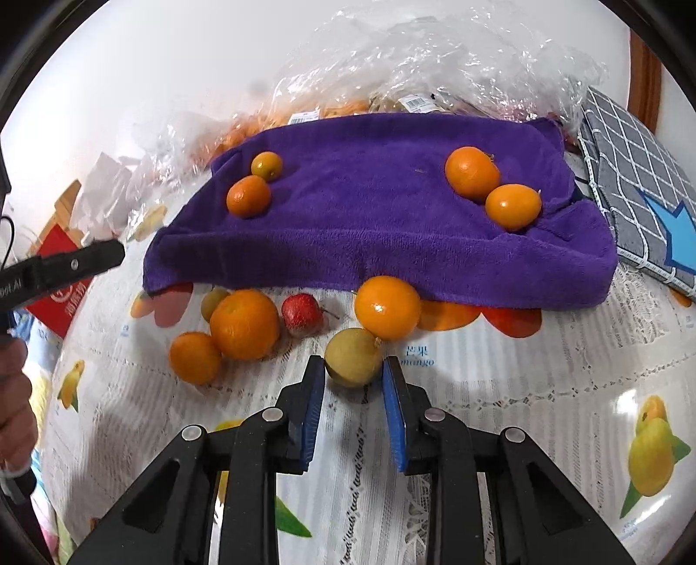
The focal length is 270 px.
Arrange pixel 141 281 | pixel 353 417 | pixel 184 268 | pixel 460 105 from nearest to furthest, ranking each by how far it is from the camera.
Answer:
pixel 353 417
pixel 184 268
pixel 141 281
pixel 460 105

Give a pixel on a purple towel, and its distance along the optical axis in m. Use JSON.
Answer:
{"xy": [374, 209], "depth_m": 0.194}

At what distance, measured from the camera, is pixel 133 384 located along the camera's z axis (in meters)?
0.146

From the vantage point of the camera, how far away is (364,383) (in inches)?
4.50

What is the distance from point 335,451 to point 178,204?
359mm

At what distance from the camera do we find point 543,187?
0.170 m

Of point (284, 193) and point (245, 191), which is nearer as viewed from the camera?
point (245, 191)

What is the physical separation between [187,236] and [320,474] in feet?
0.596

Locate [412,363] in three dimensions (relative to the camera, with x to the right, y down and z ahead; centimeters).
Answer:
(2.9, 3.4, 12.8)

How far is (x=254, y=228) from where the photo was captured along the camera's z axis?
0.686 ft

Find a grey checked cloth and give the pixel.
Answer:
(644, 183)

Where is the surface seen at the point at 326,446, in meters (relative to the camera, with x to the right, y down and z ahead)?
(-0.012, 0.070, 0.111)

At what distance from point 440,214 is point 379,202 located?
4.8 centimetres

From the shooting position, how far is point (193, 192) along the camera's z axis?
0.306 meters

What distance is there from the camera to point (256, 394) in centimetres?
13.2

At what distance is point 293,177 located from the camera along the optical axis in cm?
24.8

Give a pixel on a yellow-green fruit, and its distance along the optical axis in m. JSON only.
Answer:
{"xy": [353, 357], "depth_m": 0.112}

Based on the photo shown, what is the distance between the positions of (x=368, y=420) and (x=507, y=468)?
0.240ft

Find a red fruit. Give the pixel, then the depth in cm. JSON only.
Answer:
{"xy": [302, 314], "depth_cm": 13.5}

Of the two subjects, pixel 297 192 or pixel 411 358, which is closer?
pixel 411 358

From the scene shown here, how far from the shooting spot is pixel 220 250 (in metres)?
0.163
